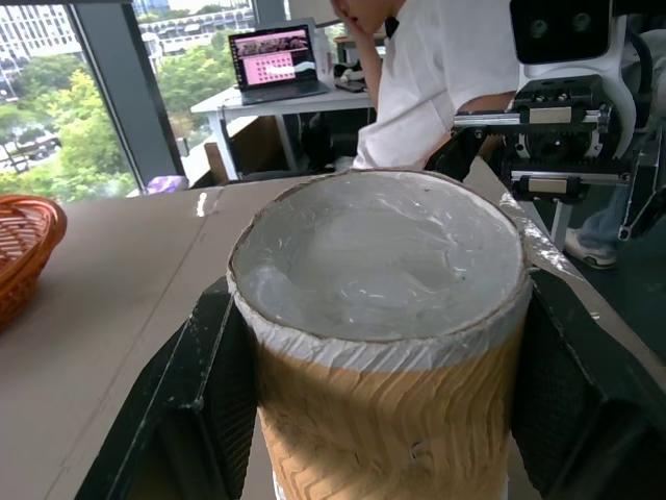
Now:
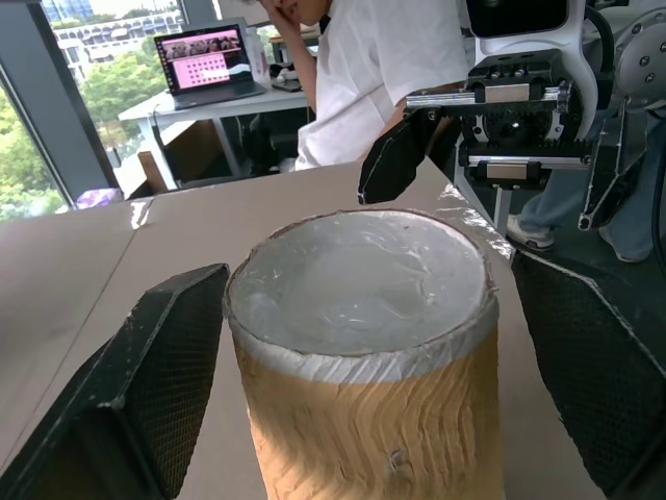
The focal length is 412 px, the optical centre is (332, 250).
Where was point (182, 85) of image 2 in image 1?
[250, 82]
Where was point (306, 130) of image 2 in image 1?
[366, 131]
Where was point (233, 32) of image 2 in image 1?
[302, 32]
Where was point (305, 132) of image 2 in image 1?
[365, 133]
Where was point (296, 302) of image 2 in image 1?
moved
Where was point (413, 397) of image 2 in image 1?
moved
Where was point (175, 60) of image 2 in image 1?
[245, 58]
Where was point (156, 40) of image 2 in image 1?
[230, 38]
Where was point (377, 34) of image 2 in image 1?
[444, 41]
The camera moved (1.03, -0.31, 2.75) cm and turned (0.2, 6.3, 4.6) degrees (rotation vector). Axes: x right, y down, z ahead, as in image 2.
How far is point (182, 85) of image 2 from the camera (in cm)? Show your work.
Same point in image 1: (250, 82)
Lens distortion: small
With the camera's turn undone = (250, 82) rotated by (-0.2, -6.3, -4.6) degrees = (188, 88)
Disparity in x = 188 − 182 = 6 px, too small to triangulate
Depth ≈ 118.9 cm
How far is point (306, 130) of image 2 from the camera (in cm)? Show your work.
Same point in image 1: (366, 131)
Lens distortion: small
With the camera's turn undone = (366, 131) rotated by (-0.2, -6.3, -4.6) degrees = (311, 132)
Disparity in x = 311 − 306 = 5 px, too small to triangulate
Depth ≈ 87.4 cm
